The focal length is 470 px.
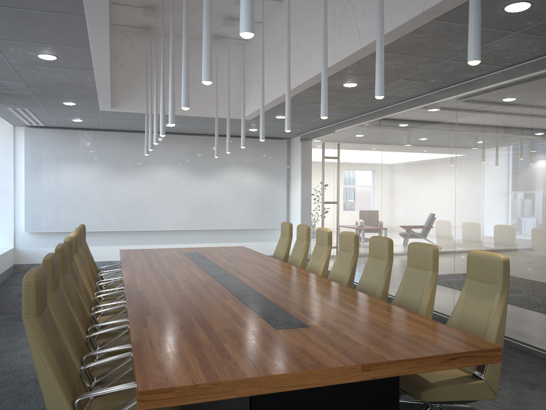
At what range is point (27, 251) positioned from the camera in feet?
37.4

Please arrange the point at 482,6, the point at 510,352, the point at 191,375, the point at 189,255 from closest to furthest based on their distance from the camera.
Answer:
the point at 191,375 → the point at 482,6 → the point at 510,352 → the point at 189,255

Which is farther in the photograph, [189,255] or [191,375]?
[189,255]

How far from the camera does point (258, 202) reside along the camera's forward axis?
1304 cm

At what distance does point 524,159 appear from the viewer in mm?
5746

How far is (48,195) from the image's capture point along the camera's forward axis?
11342 millimetres

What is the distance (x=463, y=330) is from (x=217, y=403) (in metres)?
2.27

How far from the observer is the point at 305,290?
4.91 metres

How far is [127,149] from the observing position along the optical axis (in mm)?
11899

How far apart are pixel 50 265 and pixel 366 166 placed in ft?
22.5

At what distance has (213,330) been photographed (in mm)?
3442

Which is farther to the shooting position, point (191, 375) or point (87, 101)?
point (87, 101)

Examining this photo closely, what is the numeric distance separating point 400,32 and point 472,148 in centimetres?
261

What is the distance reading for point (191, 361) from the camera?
110 inches

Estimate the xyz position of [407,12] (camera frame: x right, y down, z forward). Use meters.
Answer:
(1.24, -1.77, 4.36)

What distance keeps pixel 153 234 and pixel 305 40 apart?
7410 millimetres

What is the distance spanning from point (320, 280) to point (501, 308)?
211cm

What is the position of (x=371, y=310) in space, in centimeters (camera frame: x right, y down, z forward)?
(85, 91, 408)

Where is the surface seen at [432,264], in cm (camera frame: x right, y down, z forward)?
(157, 58, 465)

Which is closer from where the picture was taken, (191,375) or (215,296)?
(191,375)

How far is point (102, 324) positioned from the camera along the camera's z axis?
14.2 ft

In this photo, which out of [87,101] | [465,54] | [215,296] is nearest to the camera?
[215,296]

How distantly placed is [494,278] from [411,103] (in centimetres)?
456
